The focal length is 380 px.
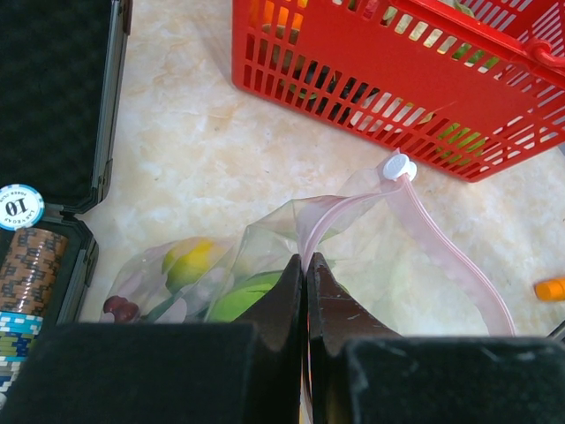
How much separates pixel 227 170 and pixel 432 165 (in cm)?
29.1

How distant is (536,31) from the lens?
54.3cm

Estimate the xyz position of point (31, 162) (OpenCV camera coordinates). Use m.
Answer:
(-0.223, -0.044, 0.353)

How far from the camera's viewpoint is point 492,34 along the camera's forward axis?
313 millimetres

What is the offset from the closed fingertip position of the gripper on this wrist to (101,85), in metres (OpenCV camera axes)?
(-0.166, -0.129, 0.188)

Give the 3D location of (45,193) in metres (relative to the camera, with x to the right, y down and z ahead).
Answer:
(-0.213, -0.016, 0.355)

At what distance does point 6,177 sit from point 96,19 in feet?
0.522

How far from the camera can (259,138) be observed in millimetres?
497

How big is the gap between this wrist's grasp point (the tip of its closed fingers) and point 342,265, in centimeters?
31.0

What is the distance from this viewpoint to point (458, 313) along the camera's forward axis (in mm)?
469

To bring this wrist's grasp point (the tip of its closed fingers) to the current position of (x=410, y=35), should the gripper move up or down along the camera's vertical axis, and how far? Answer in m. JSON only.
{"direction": "up", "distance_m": 0.188}

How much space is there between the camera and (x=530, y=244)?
54.2cm

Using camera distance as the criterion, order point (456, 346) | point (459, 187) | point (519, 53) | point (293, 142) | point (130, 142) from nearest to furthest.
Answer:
point (456, 346) < point (519, 53) < point (130, 142) < point (293, 142) < point (459, 187)

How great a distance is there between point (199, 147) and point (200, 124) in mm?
32

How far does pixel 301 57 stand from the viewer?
1.411 ft

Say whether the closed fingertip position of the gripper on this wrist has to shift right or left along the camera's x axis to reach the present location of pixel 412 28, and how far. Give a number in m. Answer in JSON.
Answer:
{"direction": "right", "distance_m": 0.109}

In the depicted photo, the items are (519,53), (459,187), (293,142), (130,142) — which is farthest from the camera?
(459,187)

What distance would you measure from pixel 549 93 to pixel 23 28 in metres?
0.480

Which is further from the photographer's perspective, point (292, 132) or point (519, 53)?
point (292, 132)

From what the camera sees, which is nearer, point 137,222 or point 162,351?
point 162,351

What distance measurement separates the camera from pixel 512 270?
0.515m

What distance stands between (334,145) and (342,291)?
0.437 metres

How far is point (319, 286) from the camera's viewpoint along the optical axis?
107 mm

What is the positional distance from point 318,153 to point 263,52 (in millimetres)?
145

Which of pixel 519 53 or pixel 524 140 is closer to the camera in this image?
pixel 519 53

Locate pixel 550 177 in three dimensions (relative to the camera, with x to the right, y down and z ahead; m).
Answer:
(0.453, -0.059, 0.610)

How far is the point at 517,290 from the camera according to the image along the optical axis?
504mm
